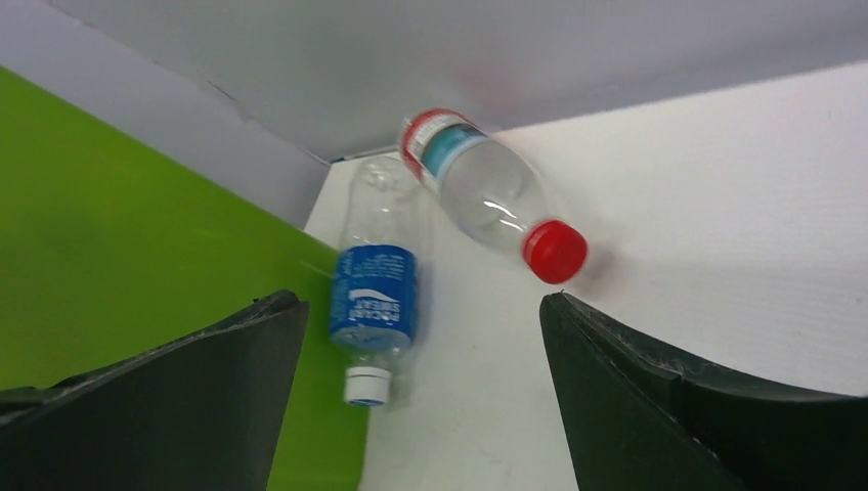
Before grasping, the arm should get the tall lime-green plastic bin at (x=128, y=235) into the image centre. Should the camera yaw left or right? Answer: left
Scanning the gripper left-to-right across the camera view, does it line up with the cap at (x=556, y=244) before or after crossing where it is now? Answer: after
